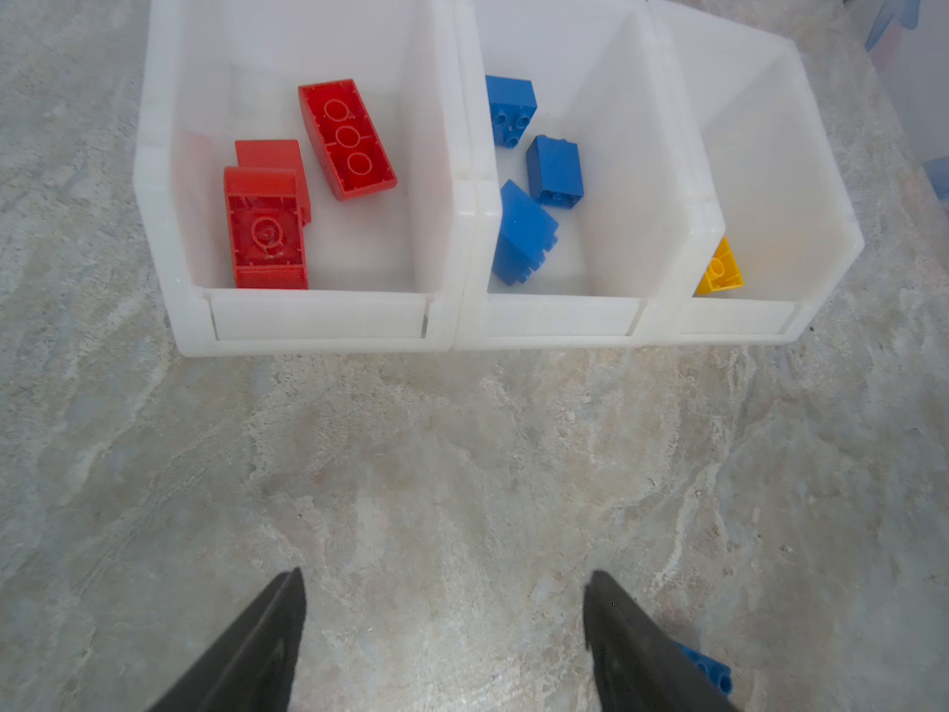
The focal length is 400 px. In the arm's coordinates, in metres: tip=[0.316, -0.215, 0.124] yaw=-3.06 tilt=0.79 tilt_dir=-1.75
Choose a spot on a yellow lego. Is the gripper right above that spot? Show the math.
Yellow lego: at (720, 278)
Where the gripper would land: (381, 542)
Gap right in the image ~ 0.230 m
Gap up in the image ~ 0.155 m
Image right, in the arm's axes = (cos(yaw), sin(yaw)) = (cos(-3.06), sin(-3.06)) = (-0.997, -0.082)
Image up, in the arm's axes = (-sin(yaw), cos(yaw)) = (0.082, -0.997)
Move = gap right * image right + gap up * image up = 0.230 * (-0.997, -0.082) + 0.155 * (0.082, -0.997) = (-0.217, -0.173) m
Target = tip + move = (0.316, -0.215) + (-0.217, -0.173) = (0.099, -0.388) m
Length of the move = sqrt((-0.217)**2 + (-0.173)**2) = 0.278 m
Lined up (within 0.02 m)? 0.278 >= 0.02, so no
